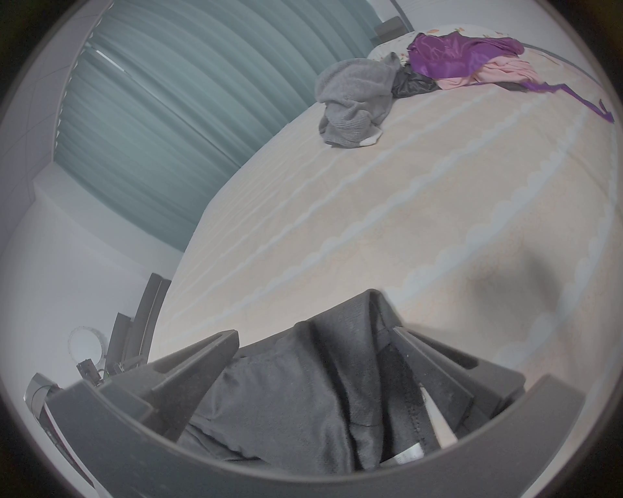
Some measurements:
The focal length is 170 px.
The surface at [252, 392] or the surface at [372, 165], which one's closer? surface at [252, 392]
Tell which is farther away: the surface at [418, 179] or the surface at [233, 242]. surface at [233, 242]
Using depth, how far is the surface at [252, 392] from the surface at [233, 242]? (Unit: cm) 30.6
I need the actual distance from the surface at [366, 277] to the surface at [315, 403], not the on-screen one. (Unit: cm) 10.3
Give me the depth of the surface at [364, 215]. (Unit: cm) 16.6
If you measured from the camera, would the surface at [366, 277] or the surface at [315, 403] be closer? surface at [315, 403]
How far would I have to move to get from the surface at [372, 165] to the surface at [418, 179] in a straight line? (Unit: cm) 7.2
